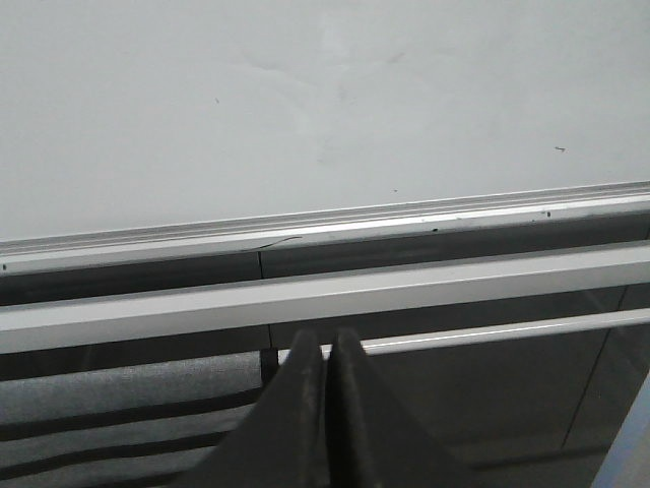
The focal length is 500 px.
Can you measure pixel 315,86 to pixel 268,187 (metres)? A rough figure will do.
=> roughly 0.05m
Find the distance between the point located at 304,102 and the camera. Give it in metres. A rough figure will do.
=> roughly 0.21m
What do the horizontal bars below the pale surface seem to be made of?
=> Metal, by the look of it
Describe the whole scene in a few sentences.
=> A plain, pale surface with a few small dark marks fills the upper part of the view, ending in a ridged light-coloured edge. Below it are two more pale horizontal bars with dark gaps between them, and a grey area with black stripes at the lower left. A dark, blurry gripper reaches up from the bottom centre.
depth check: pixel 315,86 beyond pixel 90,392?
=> no
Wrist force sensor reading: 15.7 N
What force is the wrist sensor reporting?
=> 15.7 N
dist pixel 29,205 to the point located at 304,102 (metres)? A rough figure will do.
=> roughly 0.13m
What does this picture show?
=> It shows a dark gripper in front of a pale, lightly marked surface with light horizontal bars running below its edge.
